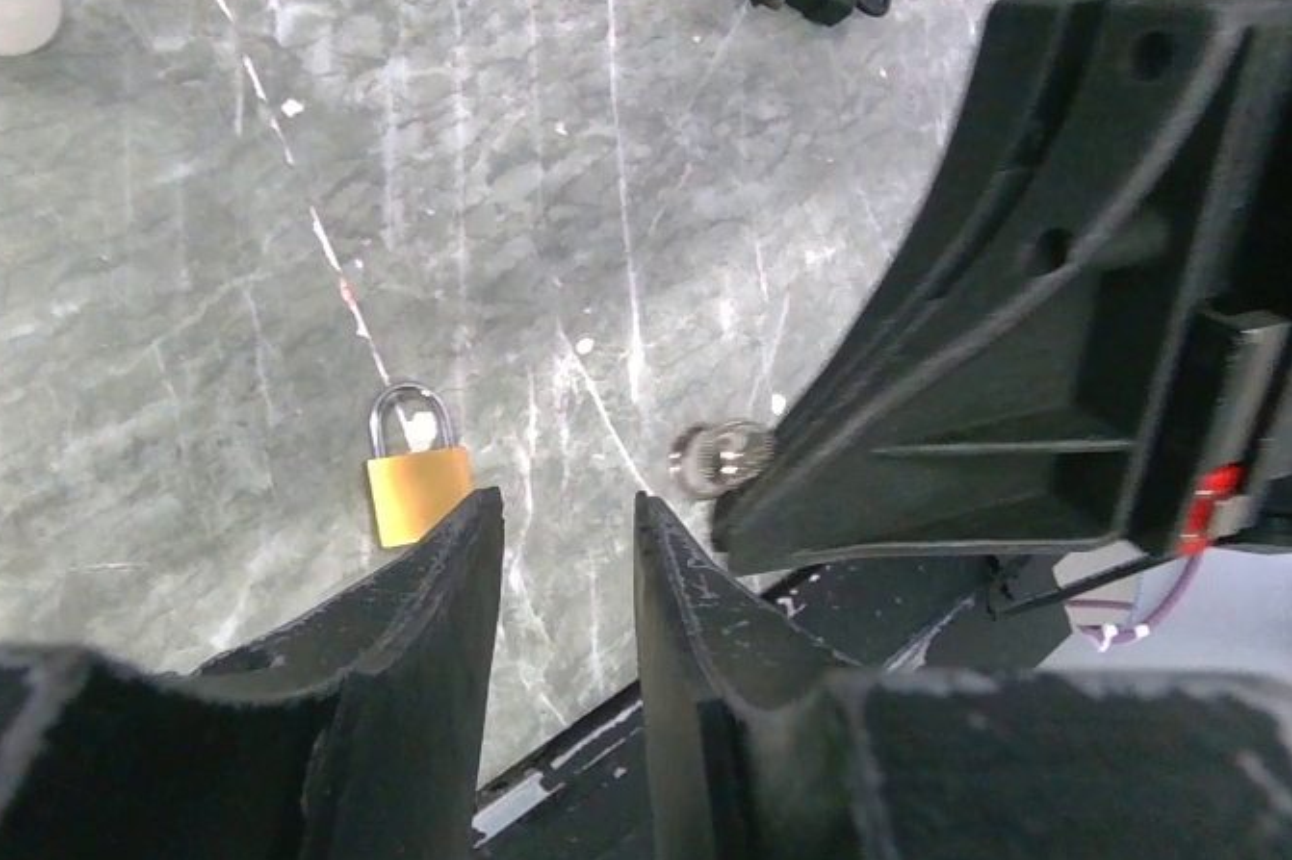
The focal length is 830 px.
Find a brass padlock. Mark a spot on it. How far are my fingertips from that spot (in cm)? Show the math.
Where the fingertips would meet: at (568, 509), depth: about 14.9 cm
Brass padlock: at (420, 481), depth: about 29.3 cm
Forward = object depth - fingertip depth = 29.3 - 14.9 = 14.4 cm
Right of the fingertips: about -5.8 cm
Down from the fingertips: about 0.7 cm
Distance = sqrt(forward^2 + right^2 + down^2) = sqrt(14.4^2 + (-5.8)^2 + 0.7^2) = 15.5 cm
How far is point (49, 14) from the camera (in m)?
0.243
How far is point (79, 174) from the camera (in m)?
0.262
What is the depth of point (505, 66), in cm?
34.7
